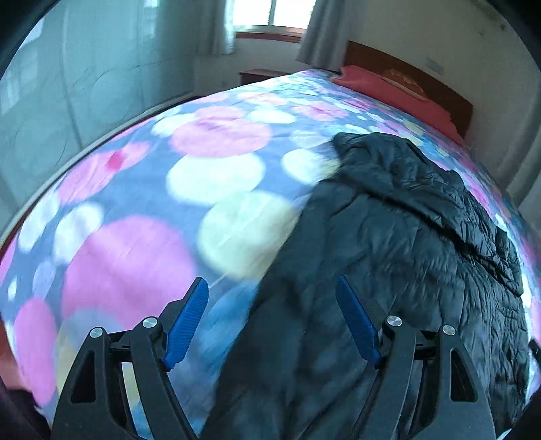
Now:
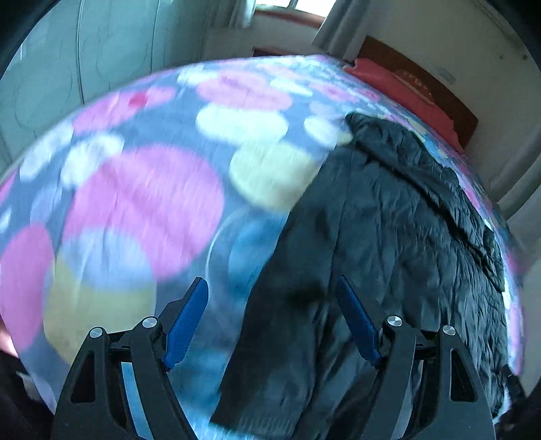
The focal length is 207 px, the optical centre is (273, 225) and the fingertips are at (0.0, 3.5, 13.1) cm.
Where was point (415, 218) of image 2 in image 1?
[413, 252]
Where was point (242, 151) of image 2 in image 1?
[213, 212]
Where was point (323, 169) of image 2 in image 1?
[302, 217]
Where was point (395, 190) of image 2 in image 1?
[388, 224]
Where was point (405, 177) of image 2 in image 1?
[400, 203]
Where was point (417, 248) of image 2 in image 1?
[415, 290]
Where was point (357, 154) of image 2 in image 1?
[342, 189]
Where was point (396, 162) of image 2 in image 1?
[389, 187]
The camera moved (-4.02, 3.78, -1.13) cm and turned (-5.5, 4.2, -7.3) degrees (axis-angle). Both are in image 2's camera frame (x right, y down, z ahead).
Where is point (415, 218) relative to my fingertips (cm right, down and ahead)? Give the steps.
Match in image 1: (413, 252)
Lens distortion: too large to triangulate
Depth by eye ~ 21.2 cm
Right of the camera ~ 17.5 cm
Down from the camera ~ -0.9 cm
Offset = (right, down, depth) - fingertips = (17.5, -0.9, 21.2) - (0.0, 3.5, 13.1) = (17.5, -4.4, 8.1) cm
If I closed now, would that point be between the fingertips? no
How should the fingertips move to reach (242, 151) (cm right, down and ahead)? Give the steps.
Match in image 1: (213, 212)
Lens distortion: small
With the camera's turn undone = (213, 212) rotated by (5.5, -4.2, 7.3) degrees = (199, 183)
Parallax in x = 199 - 242 = -43 px
Pixels from centre = 199 - 273 = -74 px
Depth = (focal length * move right - pixels from centre * move ahead) / parallax = (207 * (-4.02) - (-74) * (-1.13)) / (-43) = (-832.14 - 83.62) / (-43) = -915.76 / (-43) = 21.3 cm
Right of the camera ~ -3.4 cm
Down from the camera ~ -8.0 cm
Offset = (right, down, depth) - fingertips = (-3.4, -8.0, 21.3) - (0.0, 3.5, 13.1) = (-3.4, -11.5, 8.2) cm
If I closed now, would that point be between the fingertips? no
